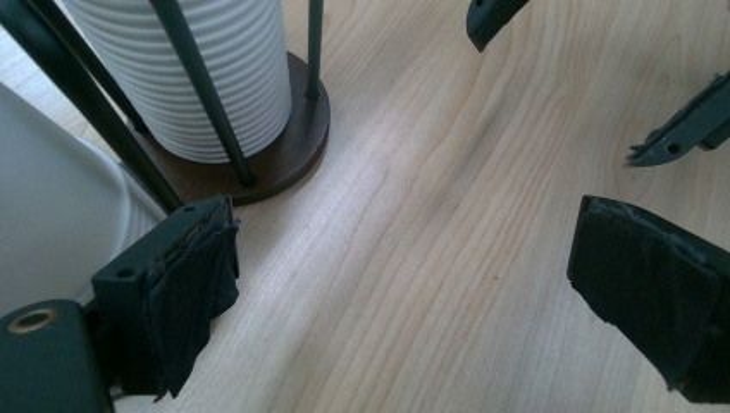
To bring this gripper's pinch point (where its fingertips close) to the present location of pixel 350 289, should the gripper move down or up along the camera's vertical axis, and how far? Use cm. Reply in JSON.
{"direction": "down", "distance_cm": 3.3}

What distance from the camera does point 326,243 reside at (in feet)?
0.621

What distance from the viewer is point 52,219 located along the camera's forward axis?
96mm

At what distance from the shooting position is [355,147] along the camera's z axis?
216mm

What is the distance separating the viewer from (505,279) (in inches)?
7.50

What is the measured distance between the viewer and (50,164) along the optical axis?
96 mm

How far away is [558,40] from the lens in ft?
0.893

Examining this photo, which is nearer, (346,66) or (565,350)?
(565,350)

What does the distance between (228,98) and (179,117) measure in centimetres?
2.3

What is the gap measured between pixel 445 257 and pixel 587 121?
14.1 centimetres

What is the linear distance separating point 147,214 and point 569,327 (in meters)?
0.195

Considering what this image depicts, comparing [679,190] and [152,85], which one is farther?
[679,190]

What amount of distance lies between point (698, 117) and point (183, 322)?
15.1cm

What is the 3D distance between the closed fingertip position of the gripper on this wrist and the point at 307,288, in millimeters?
82

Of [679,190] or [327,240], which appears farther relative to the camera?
[679,190]

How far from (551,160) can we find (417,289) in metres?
0.118

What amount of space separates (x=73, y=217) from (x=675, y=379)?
143 millimetres

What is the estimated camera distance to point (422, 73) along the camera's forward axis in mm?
246

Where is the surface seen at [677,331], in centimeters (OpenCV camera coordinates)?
(5.5, 2.2, 6.5)

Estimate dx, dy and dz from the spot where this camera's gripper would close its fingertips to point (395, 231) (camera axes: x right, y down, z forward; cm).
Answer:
(0.6, 0.6, 8.2)

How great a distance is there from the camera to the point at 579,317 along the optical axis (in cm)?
18.5

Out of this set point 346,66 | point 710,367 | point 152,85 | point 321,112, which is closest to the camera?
point 710,367

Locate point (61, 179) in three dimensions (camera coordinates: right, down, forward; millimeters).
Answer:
(-81, -7, 98)

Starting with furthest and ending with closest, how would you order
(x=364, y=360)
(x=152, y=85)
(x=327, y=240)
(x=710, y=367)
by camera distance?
(x=327, y=240)
(x=364, y=360)
(x=152, y=85)
(x=710, y=367)

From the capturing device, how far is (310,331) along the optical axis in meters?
0.171

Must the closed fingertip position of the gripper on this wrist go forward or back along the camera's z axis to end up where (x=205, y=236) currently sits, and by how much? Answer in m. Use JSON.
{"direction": "back", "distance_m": 0.033}

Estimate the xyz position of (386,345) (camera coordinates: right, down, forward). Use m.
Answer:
(0.010, 0.064, 0.171)
